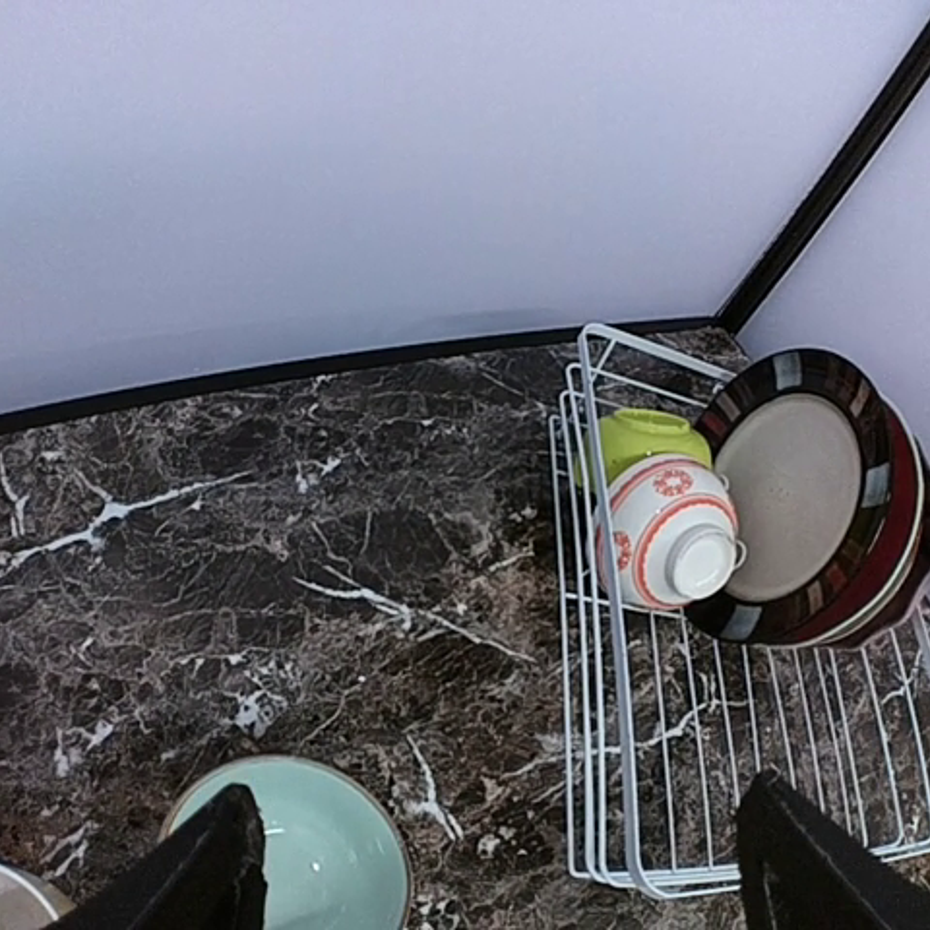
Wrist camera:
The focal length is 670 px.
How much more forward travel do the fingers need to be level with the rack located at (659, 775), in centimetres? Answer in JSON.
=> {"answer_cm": 23.5}
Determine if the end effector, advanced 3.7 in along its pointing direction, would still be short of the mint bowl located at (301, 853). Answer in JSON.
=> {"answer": true}
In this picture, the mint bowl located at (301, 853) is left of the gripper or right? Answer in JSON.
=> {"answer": "left"}
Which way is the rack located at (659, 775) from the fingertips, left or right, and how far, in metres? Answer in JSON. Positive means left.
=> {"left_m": -0.116}
